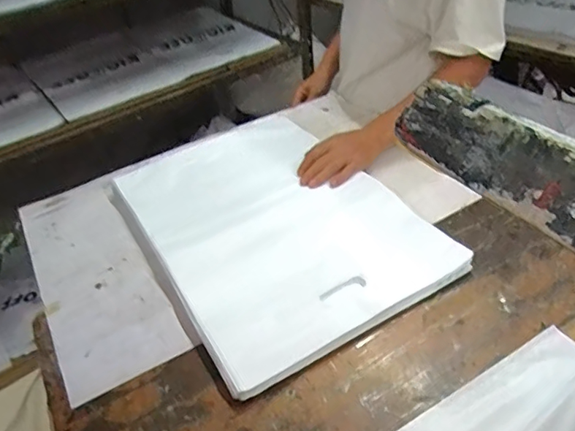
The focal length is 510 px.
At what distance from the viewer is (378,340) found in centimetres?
61.9

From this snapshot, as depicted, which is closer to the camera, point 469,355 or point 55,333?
point 469,355

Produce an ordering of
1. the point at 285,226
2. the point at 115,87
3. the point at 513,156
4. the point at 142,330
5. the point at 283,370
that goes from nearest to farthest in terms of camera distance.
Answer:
the point at 513,156 → the point at 283,370 → the point at 142,330 → the point at 285,226 → the point at 115,87

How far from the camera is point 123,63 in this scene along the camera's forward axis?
1.75m

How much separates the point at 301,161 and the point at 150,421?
478 millimetres

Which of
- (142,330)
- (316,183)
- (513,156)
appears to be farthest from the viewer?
(316,183)

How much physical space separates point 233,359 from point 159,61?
1.44m

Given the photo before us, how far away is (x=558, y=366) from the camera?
563mm

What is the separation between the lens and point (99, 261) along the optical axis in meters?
0.75

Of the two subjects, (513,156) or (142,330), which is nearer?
(513,156)

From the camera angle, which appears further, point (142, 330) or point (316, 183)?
point (316, 183)

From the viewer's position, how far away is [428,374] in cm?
58.2

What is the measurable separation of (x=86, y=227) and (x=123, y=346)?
0.864ft

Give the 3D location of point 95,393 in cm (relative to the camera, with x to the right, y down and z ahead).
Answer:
(-22.8, 21.1, 60.0)

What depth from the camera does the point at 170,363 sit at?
624mm

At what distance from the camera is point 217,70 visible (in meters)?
1.59

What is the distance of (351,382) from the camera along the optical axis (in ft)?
1.92

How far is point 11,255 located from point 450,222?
1785mm

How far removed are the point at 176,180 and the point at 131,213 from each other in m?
0.10

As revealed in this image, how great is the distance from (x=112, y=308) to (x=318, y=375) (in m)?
0.30

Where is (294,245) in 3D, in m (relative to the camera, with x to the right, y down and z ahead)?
(0.010, 0.043, 0.711)

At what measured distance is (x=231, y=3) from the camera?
1.81 meters

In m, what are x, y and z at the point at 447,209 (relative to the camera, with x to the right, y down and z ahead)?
(0.254, -0.010, 0.806)
